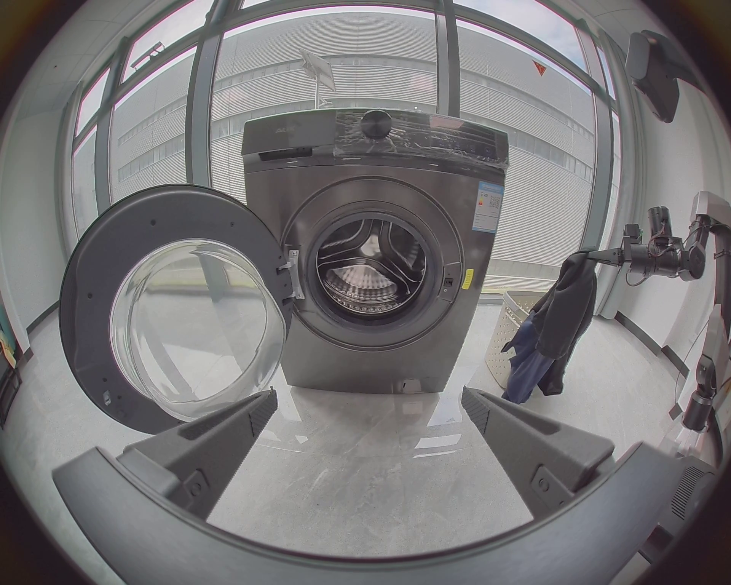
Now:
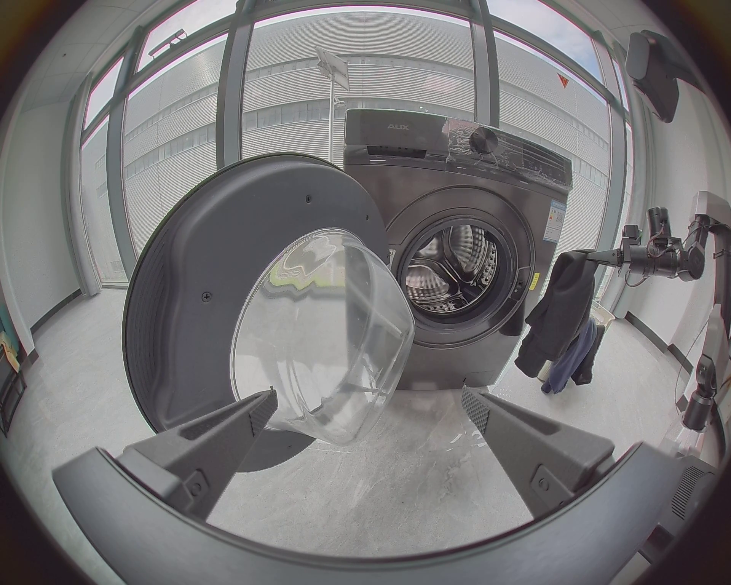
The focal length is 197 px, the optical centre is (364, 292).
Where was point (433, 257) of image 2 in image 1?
[375, 256]
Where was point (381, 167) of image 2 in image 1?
[275, 170]
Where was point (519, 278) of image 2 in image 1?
[448, 276]
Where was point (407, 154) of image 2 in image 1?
[296, 154]
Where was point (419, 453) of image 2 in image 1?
[344, 458]
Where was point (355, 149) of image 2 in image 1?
[249, 158]
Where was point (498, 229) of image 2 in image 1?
[408, 221]
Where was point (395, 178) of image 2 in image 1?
[287, 180]
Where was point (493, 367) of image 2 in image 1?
[437, 373]
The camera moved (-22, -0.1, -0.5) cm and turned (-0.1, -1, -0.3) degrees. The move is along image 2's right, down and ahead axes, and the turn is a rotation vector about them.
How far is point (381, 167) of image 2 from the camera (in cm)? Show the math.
Same point in image 1: (275, 170)
Lens distortion: too large to triangulate
Estimated depth ~ 36.7 cm
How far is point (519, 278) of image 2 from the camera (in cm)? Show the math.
Same point in image 1: (448, 276)
Lens distortion: too large to triangulate
Estimated depth ~ 46.8 cm
